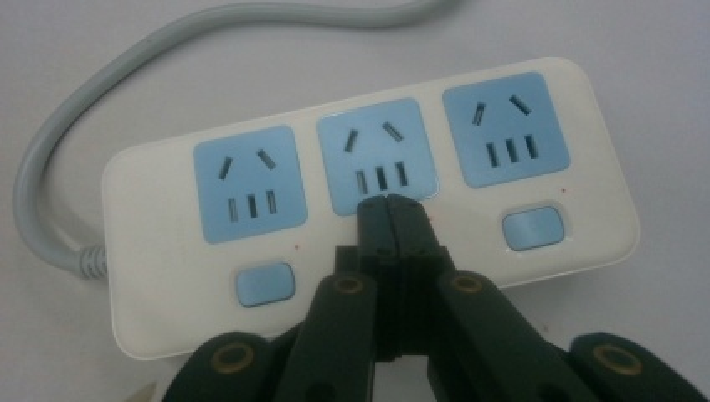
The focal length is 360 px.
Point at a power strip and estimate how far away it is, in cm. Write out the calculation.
Position in the image: (233, 198)
Opposite edges: (109, 259), (614, 153)
Size in pixels = sqrt((614 - 109)^2 + (259 - 153)^2) = 516 px
Physical size ≈ 16.3 cm
Depth = focal length * physical size / size in pixels = 360 * 16.3 / 516 = 11.4 cm
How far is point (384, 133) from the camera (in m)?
0.117
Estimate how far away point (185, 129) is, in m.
0.153
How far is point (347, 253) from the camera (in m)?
0.085
